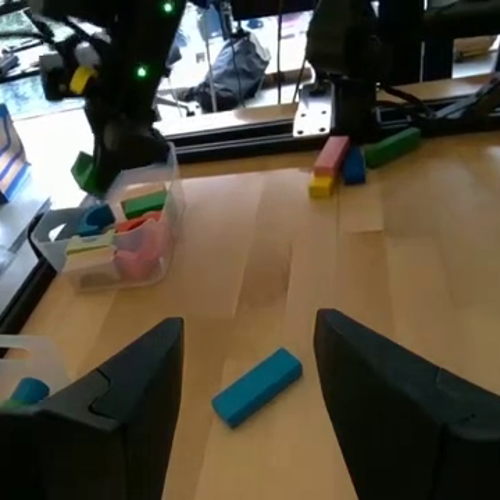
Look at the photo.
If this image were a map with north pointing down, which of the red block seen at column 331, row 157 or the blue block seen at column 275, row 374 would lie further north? The blue block
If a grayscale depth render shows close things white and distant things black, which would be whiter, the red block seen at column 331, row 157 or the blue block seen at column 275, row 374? The blue block
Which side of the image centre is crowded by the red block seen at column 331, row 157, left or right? Right
